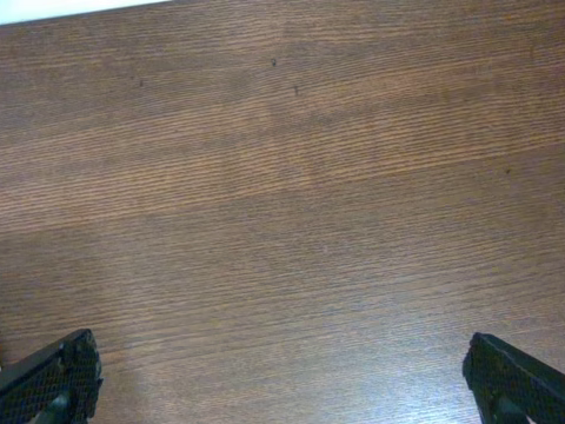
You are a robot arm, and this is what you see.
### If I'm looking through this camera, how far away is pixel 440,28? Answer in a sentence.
In camera coordinates, pixel 440,28 has a depth of 27.6 cm.

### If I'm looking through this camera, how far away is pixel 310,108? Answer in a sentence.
In camera coordinates, pixel 310,108 has a depth of 27.1 cm.

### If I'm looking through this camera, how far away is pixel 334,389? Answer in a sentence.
In camera coordinates, pixel 334,389 has a depth of 26.2 cm.

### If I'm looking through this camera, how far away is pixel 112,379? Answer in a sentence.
In camera coordinates, pixel 112,379 has a depth of 25.9 cm.

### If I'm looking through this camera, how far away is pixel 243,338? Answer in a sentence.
In camera coordinates, pixel 243,338 has a depth of 26.2 cm.

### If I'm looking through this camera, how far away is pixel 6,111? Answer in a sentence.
In camera coordinates, pixel 6,111 has a depth of 26.5 cm.

